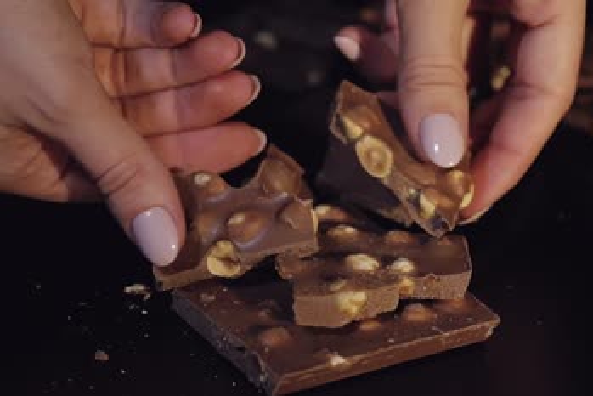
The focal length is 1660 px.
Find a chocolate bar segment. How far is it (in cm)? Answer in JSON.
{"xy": [321, 350], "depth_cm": 40.0}
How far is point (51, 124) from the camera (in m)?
0.42
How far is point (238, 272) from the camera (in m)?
0.43
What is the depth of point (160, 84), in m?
0.49
